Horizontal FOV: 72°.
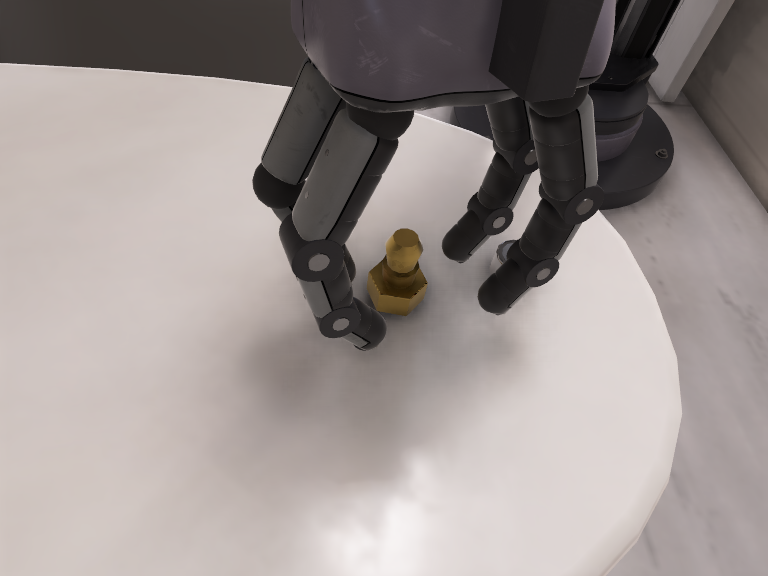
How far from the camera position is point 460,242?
24.8 cm

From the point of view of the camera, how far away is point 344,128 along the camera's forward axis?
5.75 inches

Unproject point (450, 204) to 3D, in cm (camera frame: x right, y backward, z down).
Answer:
(4.0, -31.9, -5.1)

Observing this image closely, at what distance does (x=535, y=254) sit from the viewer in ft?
0.701

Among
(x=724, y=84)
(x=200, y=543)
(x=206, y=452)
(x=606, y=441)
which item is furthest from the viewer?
(x=724, y=84)

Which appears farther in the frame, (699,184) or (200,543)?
(699,184)

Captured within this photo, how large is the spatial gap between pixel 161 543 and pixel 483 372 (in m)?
0.150

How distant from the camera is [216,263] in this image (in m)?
0.272

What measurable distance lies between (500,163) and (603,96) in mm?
945

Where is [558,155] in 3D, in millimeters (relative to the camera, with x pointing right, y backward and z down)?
(59, -178, -45)

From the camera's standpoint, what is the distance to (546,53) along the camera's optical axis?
0.116m

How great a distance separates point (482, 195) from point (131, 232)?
184 mm

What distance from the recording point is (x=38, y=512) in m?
0.193

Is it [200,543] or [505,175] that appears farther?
[505,175]

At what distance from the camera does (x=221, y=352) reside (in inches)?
9.48

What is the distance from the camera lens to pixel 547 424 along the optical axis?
23.5cm

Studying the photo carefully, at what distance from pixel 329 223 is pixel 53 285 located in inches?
6.79

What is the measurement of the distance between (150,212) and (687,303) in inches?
35.44

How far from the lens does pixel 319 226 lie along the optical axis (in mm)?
159

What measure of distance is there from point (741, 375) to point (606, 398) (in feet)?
2.432

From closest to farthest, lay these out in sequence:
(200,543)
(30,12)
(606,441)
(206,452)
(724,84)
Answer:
(200,543)
(206,452)
(606,441)
(30,12)
(724,84)

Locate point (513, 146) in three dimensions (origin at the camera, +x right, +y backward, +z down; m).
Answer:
(0.053, -0.217, -0.058)

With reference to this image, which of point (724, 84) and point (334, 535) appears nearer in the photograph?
point (334, 535)
